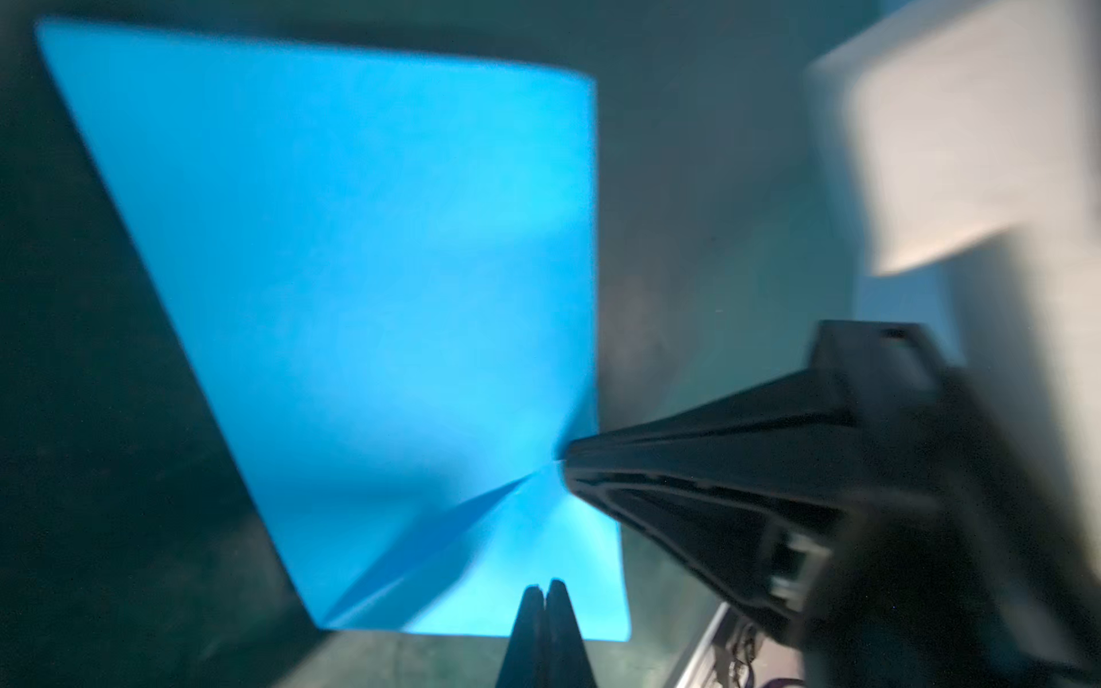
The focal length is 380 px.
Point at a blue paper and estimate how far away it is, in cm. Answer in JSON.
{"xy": [353, 199], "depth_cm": 7.1}
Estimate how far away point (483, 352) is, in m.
0.100
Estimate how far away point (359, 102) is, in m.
0.069
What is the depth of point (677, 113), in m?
0.145
